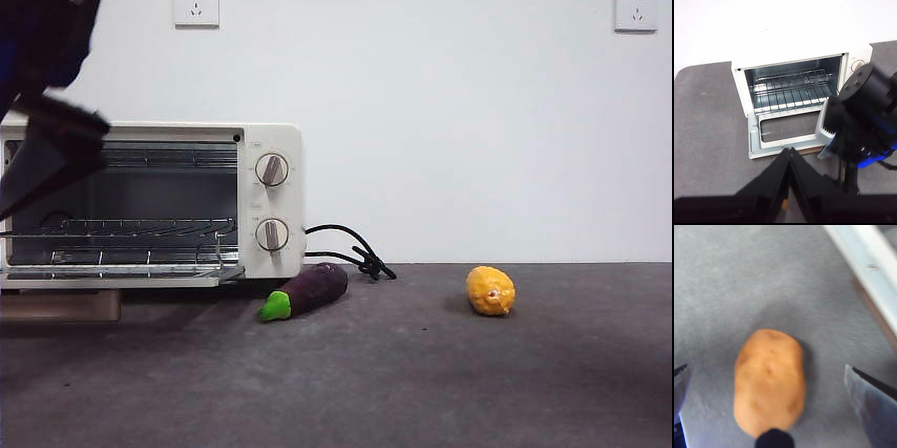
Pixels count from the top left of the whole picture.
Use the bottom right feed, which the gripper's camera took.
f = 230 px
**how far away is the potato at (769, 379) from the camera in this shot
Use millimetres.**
178 mm

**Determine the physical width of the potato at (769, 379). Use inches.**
2.3 in

